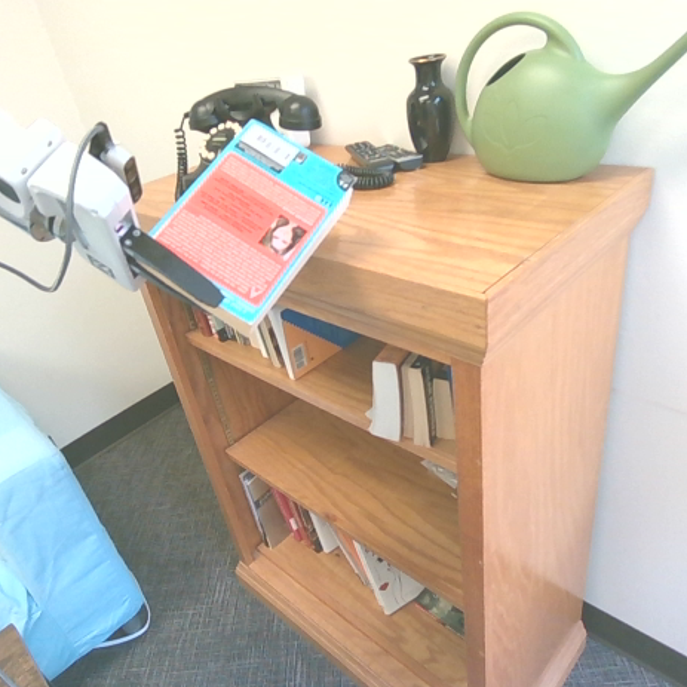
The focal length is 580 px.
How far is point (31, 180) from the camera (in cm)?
46.7
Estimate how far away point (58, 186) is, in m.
0.460
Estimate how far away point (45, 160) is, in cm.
46.7
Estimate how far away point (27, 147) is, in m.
0.474
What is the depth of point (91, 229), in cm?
52.0
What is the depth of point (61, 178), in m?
0.462
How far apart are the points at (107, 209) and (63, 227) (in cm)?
10.6
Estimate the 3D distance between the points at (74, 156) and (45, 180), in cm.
3.0
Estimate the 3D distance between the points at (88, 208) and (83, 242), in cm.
13.0
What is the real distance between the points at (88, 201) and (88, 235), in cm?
8.9
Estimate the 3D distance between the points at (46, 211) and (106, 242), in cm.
6.1
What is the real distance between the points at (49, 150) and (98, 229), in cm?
7.1
